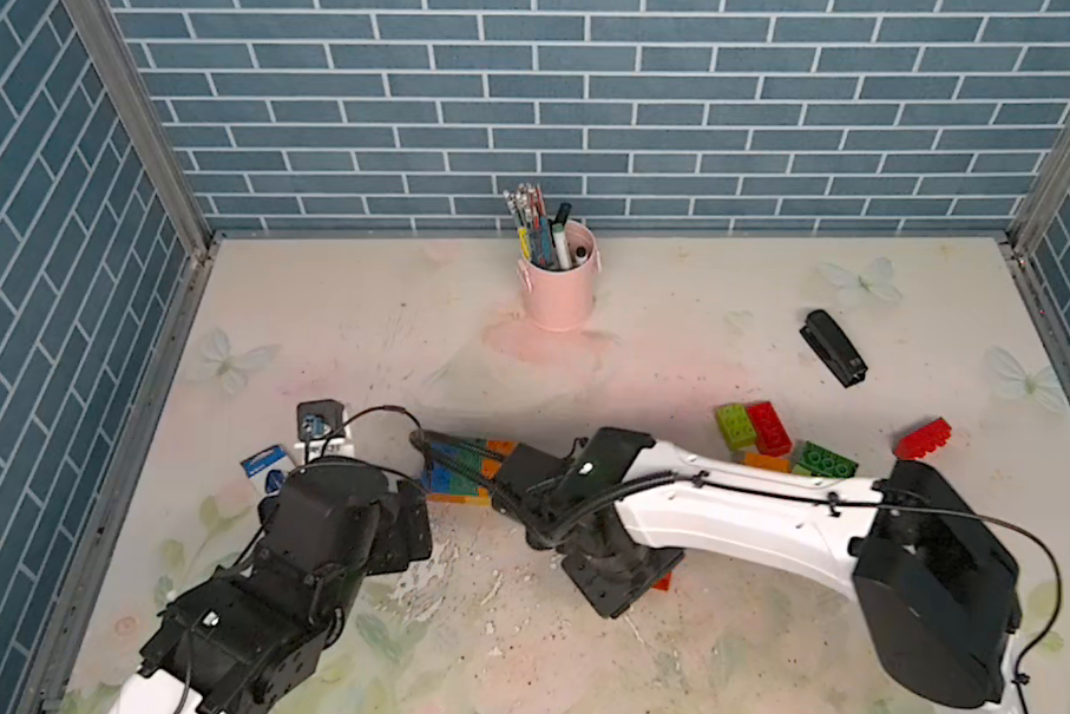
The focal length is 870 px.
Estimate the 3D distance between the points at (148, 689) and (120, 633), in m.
0.454
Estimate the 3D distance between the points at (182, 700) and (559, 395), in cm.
62.1
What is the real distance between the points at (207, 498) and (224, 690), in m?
0.526
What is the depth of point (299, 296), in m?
1.166
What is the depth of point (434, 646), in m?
0.872
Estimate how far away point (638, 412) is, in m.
1.042
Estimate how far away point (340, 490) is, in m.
0.567
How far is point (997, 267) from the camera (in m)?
1.212
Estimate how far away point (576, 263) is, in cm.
106.2
